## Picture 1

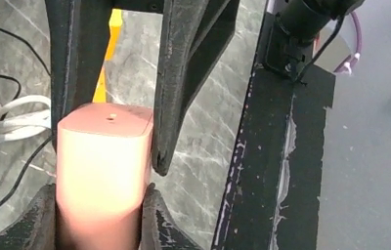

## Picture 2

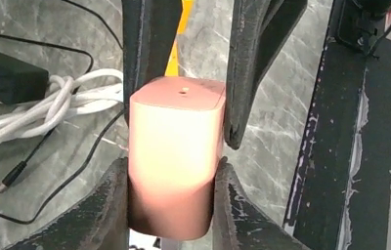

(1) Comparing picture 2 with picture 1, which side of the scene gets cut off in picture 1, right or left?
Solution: left
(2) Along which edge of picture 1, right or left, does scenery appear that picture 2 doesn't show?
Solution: right
